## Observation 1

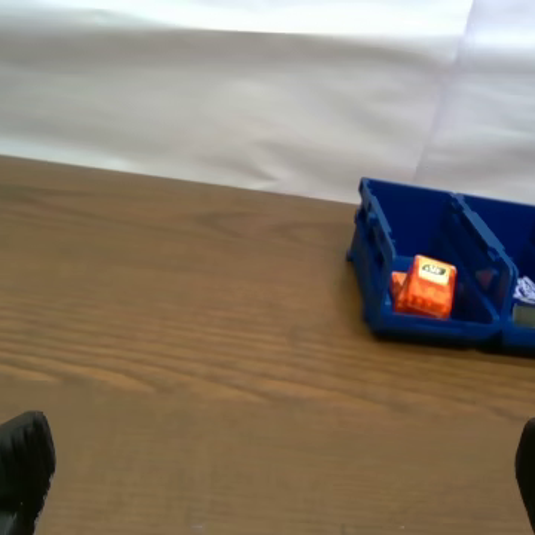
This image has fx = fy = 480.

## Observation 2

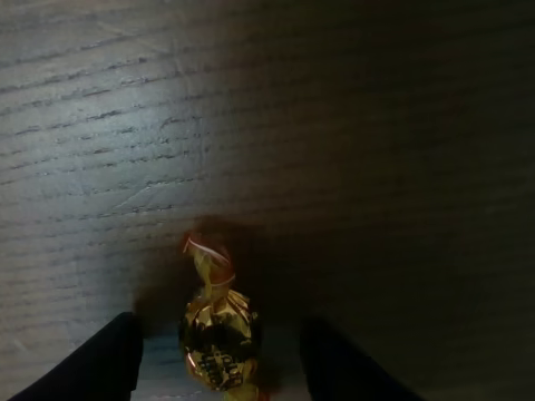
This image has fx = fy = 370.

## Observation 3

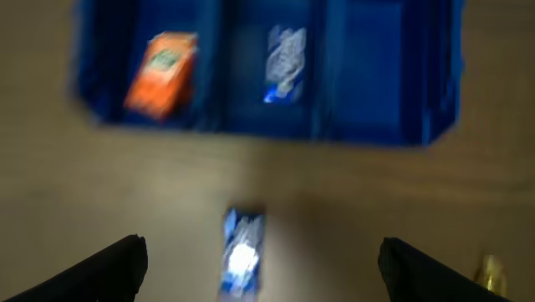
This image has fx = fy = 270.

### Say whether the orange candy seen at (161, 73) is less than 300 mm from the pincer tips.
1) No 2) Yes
2

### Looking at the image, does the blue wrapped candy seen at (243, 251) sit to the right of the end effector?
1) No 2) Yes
1

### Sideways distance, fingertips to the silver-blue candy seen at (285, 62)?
right by 15 mm

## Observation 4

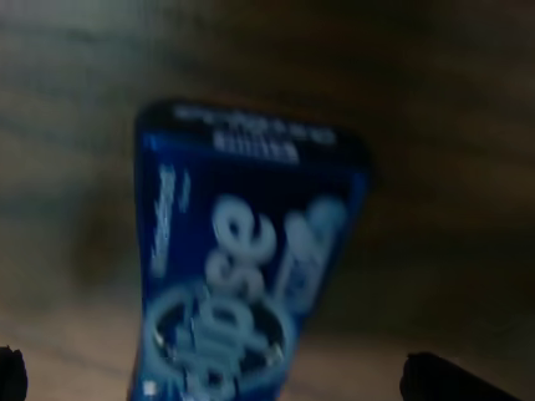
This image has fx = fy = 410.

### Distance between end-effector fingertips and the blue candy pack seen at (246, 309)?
20 mm

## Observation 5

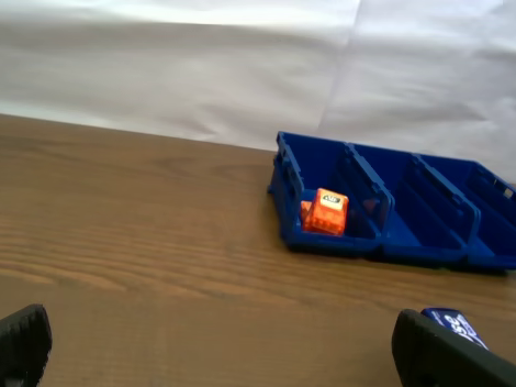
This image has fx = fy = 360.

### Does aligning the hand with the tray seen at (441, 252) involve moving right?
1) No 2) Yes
2

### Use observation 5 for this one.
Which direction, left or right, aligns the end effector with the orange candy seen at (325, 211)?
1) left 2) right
2

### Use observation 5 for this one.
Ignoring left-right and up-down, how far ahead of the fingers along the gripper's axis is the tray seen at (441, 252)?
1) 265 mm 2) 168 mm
1

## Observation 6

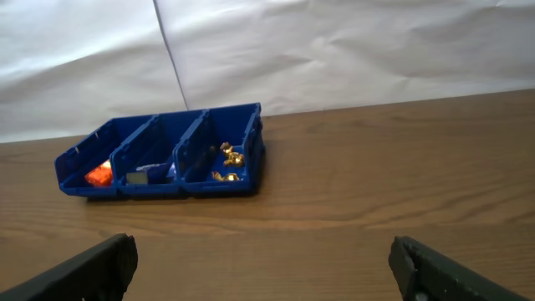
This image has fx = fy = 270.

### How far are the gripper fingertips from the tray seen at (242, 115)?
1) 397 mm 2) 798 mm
1

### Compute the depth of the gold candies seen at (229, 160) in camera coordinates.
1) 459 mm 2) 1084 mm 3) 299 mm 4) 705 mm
1

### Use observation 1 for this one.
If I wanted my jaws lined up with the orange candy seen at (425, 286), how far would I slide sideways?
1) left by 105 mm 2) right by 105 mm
2

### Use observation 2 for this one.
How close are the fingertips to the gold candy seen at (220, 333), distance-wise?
17 mm

